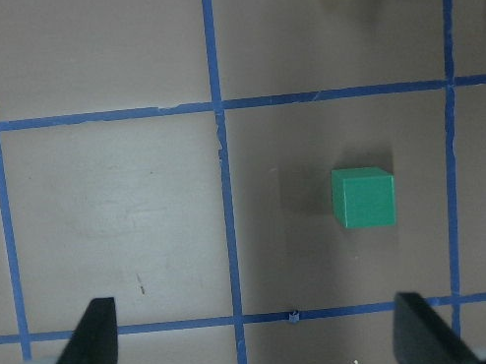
Operator: Which side of centre, right or left, is the only one the green cube at (363, 191) is present in?
Robot: right
Operator: A person stands in front of the camera, facing it. Which of their hands, right or left, is farther from the green cube at (363, 191)?
Robot: right
